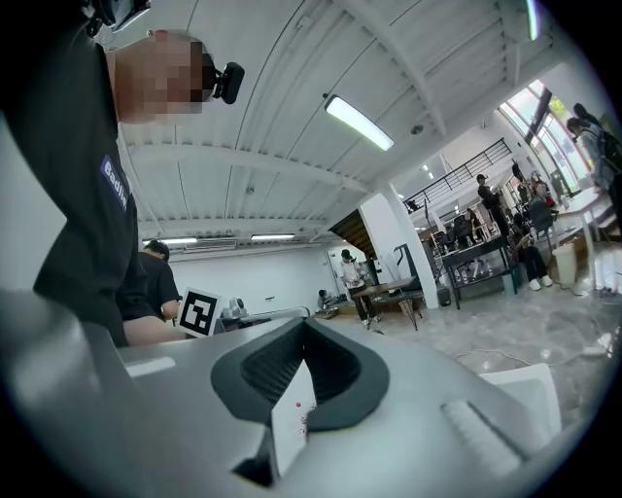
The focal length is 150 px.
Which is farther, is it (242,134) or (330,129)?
(330,129)

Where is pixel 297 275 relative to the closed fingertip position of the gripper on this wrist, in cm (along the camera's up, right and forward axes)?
(-100.3, -31.8, 484.6)

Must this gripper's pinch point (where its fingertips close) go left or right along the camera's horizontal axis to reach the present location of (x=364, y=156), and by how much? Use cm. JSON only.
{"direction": "right", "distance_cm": 103.0}

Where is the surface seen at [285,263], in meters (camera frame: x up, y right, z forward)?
(-0.613, -0.748, 4.900)

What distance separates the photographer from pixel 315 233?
485.8cm

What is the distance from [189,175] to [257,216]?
179.1 cm

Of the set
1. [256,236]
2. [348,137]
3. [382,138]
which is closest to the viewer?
[382,138]

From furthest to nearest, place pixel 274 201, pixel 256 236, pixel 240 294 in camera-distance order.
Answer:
pixel 240 294
pixel 256 236
pixel 274 201

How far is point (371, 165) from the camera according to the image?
2.58 meters

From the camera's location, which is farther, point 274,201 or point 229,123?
point 274,201

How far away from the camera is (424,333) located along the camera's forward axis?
155.0cm

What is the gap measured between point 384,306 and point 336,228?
2.87 meters

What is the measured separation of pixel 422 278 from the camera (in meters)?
2.33

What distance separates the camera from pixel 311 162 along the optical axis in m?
2.21

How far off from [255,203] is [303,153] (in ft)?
4.71

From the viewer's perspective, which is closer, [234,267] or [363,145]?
[363,145]

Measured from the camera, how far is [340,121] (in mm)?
1551

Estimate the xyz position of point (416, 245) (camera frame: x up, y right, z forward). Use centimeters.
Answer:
(-1.2, 209.4, 243.5)

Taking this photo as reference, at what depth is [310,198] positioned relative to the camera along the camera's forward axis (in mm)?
3267

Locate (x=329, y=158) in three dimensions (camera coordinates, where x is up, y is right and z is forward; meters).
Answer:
(1.427, 0.372, 2.186)

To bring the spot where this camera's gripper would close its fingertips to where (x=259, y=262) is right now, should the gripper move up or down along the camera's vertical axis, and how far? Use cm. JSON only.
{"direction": "down", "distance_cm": 49.3}

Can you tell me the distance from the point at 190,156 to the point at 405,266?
13.971ft

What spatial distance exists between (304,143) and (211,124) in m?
1.21

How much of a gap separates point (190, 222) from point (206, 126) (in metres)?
2.10

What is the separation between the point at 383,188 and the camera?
2870 millimetres

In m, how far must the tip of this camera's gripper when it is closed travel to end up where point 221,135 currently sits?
2.08

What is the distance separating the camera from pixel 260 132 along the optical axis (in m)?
1.48
